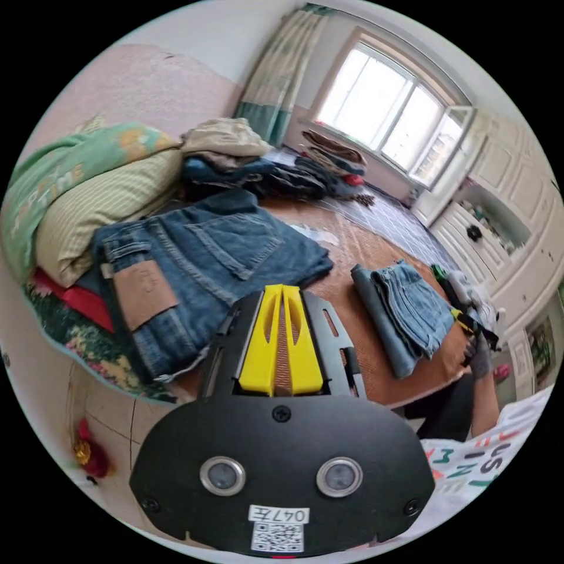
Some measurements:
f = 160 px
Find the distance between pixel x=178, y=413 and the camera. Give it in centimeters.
4
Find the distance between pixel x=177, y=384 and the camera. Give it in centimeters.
19
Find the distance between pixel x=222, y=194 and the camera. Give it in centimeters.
43
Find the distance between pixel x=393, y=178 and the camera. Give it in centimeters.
215
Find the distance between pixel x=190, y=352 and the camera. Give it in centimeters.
18
